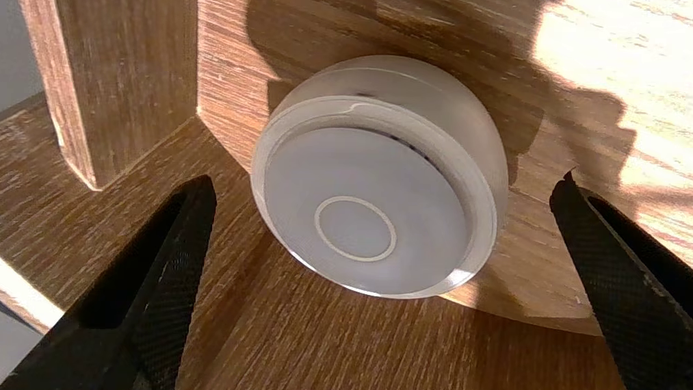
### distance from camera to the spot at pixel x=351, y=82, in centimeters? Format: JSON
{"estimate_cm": 11.8}

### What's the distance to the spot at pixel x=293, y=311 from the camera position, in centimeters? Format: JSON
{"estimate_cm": 19.5}

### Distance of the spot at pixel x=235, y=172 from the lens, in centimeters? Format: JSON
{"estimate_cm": 21.0}

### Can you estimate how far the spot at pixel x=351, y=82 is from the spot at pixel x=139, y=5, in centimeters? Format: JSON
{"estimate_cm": 7.6}

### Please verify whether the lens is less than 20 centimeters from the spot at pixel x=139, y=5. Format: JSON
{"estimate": true}

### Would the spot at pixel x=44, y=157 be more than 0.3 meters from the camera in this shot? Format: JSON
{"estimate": false}

